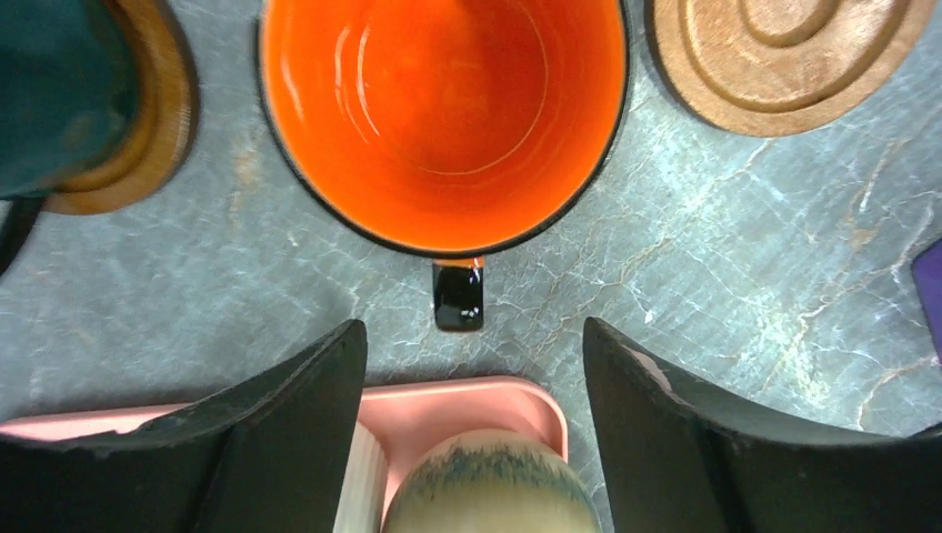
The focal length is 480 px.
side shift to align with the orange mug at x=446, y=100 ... Left 1.0 centimetres.
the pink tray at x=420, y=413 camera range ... 25.2 centimetres.
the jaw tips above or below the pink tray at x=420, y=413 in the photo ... Above.
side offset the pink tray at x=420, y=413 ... Left 2.8 centimetres.
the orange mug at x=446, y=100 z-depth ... 18.8 centimetres.
